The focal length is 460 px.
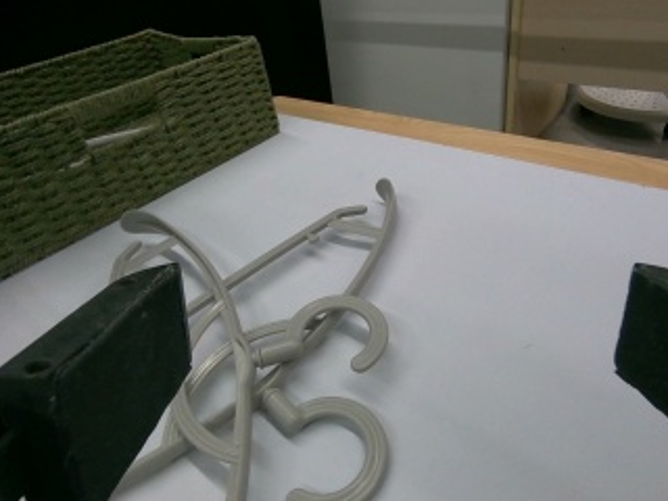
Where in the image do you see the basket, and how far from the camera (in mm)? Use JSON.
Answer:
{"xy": [76, 170], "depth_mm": 439}

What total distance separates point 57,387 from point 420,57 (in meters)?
1.655

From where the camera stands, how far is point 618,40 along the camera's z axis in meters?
1.165

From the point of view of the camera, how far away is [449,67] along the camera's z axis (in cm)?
148.7

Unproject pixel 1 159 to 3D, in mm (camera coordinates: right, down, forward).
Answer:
(-281, -77, 398)

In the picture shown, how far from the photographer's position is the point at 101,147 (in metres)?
0.451

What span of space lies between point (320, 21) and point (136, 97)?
138.4 centimetres

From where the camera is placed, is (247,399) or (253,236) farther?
(253,236)

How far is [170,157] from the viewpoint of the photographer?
502 millimetres

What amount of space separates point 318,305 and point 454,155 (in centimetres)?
26.4

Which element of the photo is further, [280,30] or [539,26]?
[280,30]

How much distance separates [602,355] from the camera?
0.838ft

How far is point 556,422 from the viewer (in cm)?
23.0

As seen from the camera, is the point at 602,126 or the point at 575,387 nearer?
the point at 575,387

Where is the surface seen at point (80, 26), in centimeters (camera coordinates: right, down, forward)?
(-60.4, -53.7, 111.4)

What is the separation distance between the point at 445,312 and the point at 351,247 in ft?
0.349

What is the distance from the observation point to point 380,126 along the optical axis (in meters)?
0.578

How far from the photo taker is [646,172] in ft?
1.344
